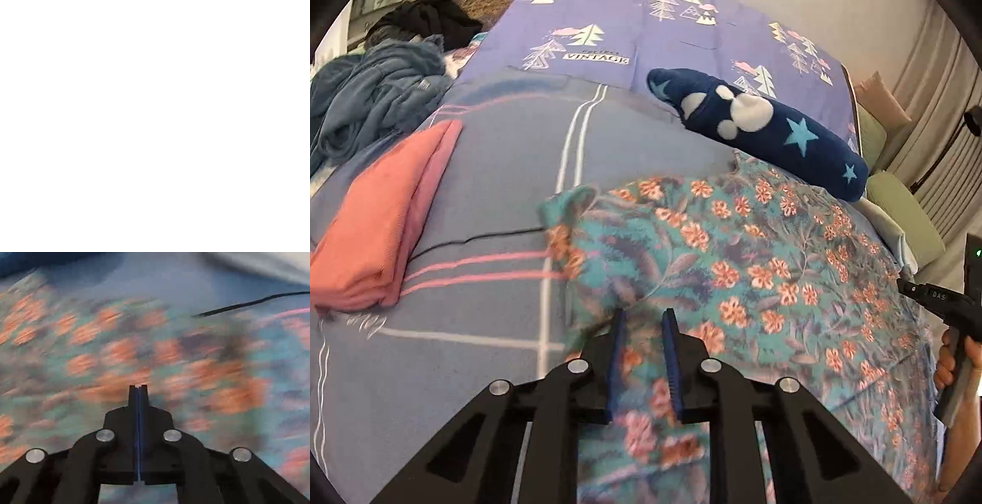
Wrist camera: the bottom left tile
Input: The spot at pixel x=5, y=462 or the spot at pixel x=22, y=393, farther from camera? Reply in plain English.
Output: When the spot at pixel x=5, y=462 and the spot at pixel x=22, y=393 are compared by camera distance, the farther is the spot at pixel x=22, y=393.
Input: Work out how far the spot at pixel x=173, y=389 is from the camera's viewpoint. Reply in plain English.
Output: The camera's distance to the spot at pixel x=173, y=389 comes out to 5.1 inches.
Input: quick check: the spot at pixel x=170, y=494 or the spot at pixel x=188, y=278 closer to cam? Reply in plain English.
Output: The nearer to the camera, of the spot at pixel x=170, y=494 and the spot at pixel x=188, y=278, is the spot at pixel x=170, y=494.
Input: What's the z-distance of the spot at pixel x=11, y=437 from the camera? Reply in plain English.
Output: The estimated depth of the spot at pixel x=11, y=437 from the camera is 5.2 inches.
Input: From this vantage point, how far off is the spot at pixel x=257, y=348? Reply in plain English.
Output: The estimated depth of the spot at pixel x=257, y=348 from the camera is 5.6 inches.
